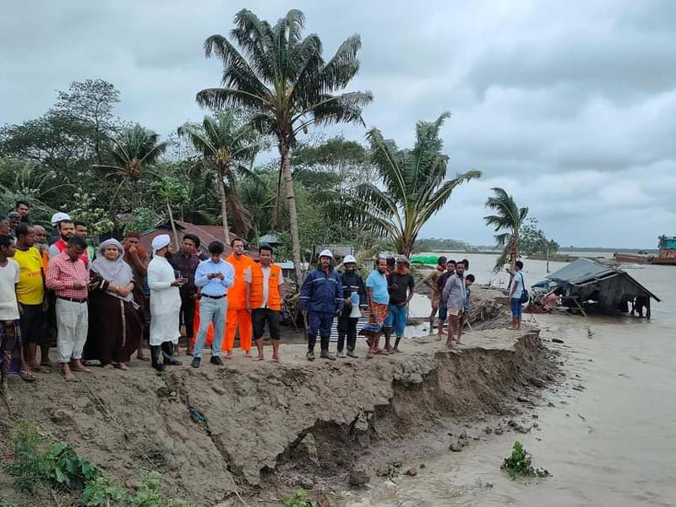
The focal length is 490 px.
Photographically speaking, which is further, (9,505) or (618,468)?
(618,468)

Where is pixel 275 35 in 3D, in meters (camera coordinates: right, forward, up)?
(-1.75, 13.76, 6.04)

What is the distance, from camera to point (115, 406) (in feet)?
16.9

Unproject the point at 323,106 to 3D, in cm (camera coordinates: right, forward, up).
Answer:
(-44, 1481, 439)

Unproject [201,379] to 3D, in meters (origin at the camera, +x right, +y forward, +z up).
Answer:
(-1.63, 5.96, -1.51)

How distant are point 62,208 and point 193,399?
1346 cm

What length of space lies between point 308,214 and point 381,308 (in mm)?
16634

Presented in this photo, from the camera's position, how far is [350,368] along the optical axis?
288 inches

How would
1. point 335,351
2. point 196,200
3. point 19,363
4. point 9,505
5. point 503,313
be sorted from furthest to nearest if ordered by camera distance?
point 196,200 > point 503,313 > point 335,351 > point 19,363 > point 9,505

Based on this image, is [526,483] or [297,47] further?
[297,47]

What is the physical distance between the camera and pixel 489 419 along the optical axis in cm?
822

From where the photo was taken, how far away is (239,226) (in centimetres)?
2182

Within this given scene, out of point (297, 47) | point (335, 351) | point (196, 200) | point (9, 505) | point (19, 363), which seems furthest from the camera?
point (196, 200)

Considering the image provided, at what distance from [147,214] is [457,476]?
54.4 ft

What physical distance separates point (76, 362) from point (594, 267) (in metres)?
22.8

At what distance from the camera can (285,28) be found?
45.3 feet

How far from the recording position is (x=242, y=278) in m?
6.94

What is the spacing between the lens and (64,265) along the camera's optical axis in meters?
5.15

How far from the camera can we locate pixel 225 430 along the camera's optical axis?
5.62 m

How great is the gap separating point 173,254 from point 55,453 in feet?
10.6

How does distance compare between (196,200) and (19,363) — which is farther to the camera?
(196,200)

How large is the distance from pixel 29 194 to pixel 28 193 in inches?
4.2

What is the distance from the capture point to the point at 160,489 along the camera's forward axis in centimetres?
476
